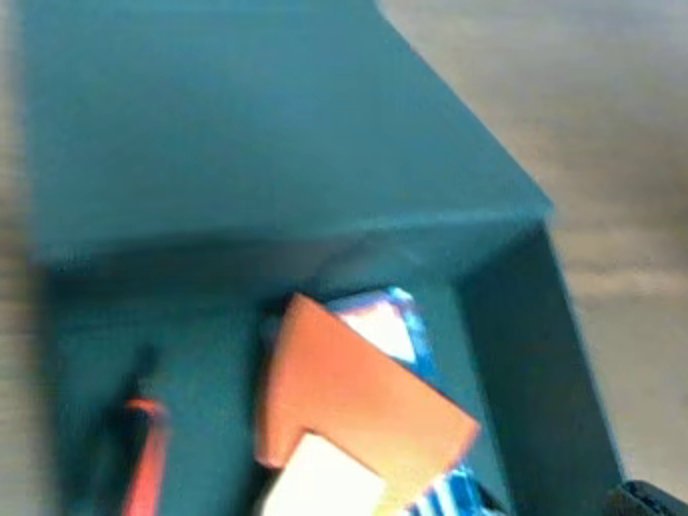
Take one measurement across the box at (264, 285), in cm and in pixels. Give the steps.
Physical span ≈ 19.9 cm
Endpoints: (43, 296), (559, 271)
Span in the image = sqrt((559 - 43)^2 + (296 - 271)^2) = 517 px
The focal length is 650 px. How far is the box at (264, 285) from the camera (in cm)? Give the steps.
Depth = focal length * physical span / span in the image = 650 * 19.9 / 517 = 25.0 cm
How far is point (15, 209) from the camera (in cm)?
28.4
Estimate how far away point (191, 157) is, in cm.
24.5
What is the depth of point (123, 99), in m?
0.27
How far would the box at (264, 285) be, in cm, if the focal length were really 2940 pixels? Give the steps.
Depth = focal length * physical span / span in the image = 2940 * 19.9 / 517 = 113.2 cm
